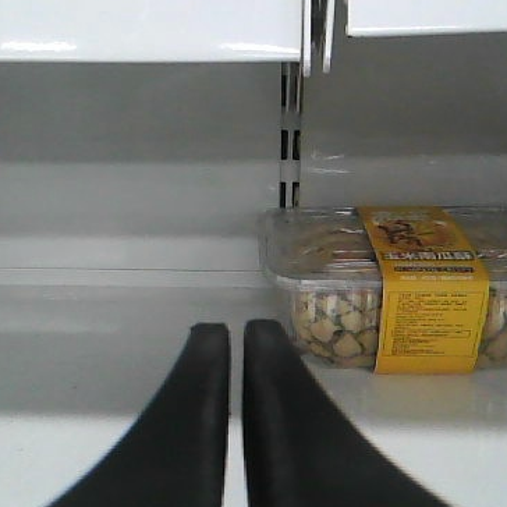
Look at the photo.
- distance, fingertips to the yellow label located at column 421, row 287: 38.7 cm.
